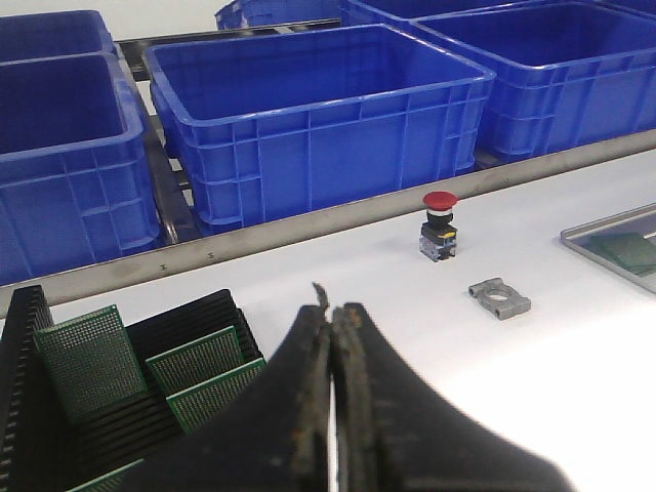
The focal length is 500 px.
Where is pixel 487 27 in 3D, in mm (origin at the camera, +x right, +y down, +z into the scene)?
(319, -395, 1020)

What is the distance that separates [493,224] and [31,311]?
0.540 meters

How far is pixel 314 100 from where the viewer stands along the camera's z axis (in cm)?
92.6

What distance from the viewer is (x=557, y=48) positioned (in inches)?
43.93

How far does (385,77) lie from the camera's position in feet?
3.093

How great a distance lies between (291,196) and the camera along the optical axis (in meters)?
0.650

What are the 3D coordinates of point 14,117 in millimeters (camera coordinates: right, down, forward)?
(-459, -155, 741)

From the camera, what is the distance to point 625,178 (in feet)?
2.579

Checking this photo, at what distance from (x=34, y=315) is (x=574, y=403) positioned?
43.4cm

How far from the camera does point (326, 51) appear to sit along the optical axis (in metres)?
0.894

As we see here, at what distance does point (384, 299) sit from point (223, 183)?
0.233 meters

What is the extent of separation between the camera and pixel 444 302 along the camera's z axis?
533 millimetres

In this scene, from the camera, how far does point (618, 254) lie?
1.941 ft

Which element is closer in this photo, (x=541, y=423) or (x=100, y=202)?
(x=541, y=423)

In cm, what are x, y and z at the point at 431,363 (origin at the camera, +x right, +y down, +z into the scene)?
(9.2, 12.6, 45.4)

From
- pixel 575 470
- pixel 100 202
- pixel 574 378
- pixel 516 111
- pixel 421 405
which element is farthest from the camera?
pixel 516 111

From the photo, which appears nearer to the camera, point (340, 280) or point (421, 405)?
point (421, 405)

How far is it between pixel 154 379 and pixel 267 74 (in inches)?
23.33

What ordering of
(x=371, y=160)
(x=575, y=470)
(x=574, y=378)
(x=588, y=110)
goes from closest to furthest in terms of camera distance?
(x=575, y=470) → (x=574, y=378) → (x=371, y=160) → (x=588, y=110)

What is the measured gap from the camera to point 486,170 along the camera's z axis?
766 millimetres

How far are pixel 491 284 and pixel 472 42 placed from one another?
65.6 centimetres

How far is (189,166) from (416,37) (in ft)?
1.707

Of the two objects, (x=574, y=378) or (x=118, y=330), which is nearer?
(x=118, y=330)
